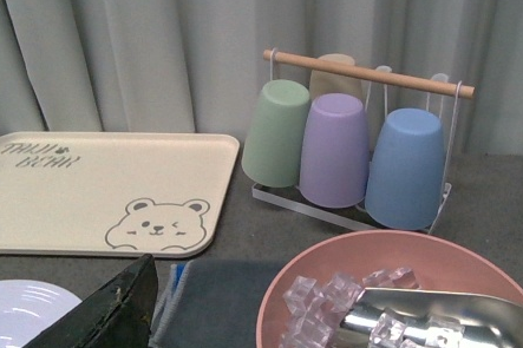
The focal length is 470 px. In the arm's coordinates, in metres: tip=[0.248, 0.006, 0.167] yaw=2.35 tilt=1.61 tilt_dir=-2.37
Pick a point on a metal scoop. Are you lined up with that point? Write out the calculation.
Metal scoop: pixel (479, 340)
Spot straight below the gripper: below the picture
Offset right in the picture ≈ 0.107 m
Offset up in the picture ≈ 0.143 m
Picture right, in the arm's axes = (cos(yaw), sin(yaw)) = (cos(2.35), sin(2.35)) = (-0.703, 0.711)
Picture up, in the arm's axes = (-sin(yaw), cos(yaw)) = (-0.711, -0.703)
Move = offset right * picture right + offset up * picture up = 0.107 * (-0.703, 0.711) + 0.143 * (-0.711, -0.703) = (-0.177, -0.024) m
New position = tip + move = (0.248, 0.006) + (-0.177, -0.024) = (0.071, -0.018) m
Distance to move = sqrt((-0.177)^2 + (-0.024)^2) = 0.179 m
Lined up (within 0.02 m)? 0.179 >= 0.02, so no
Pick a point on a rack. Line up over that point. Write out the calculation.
Rack: pixel (365, 73)
Spot straight below the gripper: below the picture
Offset right in the picture ≈ 0.061 m
Offset up in the picture ≈ 0.433 m
Picture right, in the arm's axes = (cos(yaw), sin(yaw)) = (cos(2.35), sin(2.35)) = (-0.703, 0.711)
Picture up, in the arm's axes = (-sin(yaw), cos(yaw)) = (-0.711, -0.703)
Move = offset right * picture right + offset up * picture up = 0.061 * (-0.703, 0.711) + 0.433 * (-0.711, -0.703) = (-0.351, -0.261) m
New position = tip + move = (0.248, 0.006) + (-0.351, -0.261) = (-0.103, -0.255) m
Distance to move = sqrt((-0.351)^2 + (-0.261)^2) = 0.437 m
Lined up before moving (within 0.02 m)? 0.437 >= 0.02, so no
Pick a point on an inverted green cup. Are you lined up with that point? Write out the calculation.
Inverted green cup: pixel (276, 132)
Spot straight below the gripper: below the picture
Offset right in the picture ≈ -0.038 m
Offset up in the picture ≈ 0.384 m
Picture right, in the arm's axes = (cos(yaw), sin(yaw)) = (cos(2.35), sin(2.35)) = (-0.703, 0.711)
Picture up, in the arm's axes = (-sin(yaw), cos(yaw)) = (-0.711, -0.703)
Move = offset right * picture right + offset up * picture up = -0.038 * (-0.703, 0.711) + 0.384 * (-0.711, -0.703) = (-0.246, -0.297) m
New position = tip + move = (0.248, 0.006) + (-0.246, -0.297) = (0.002, -0.291) m
Distance to move = sqrt((-0.246)^2 + (-0.297)^2) = 0.386 m
Lined up (within 0.02 m)? 0.386 >= 0.02, so no
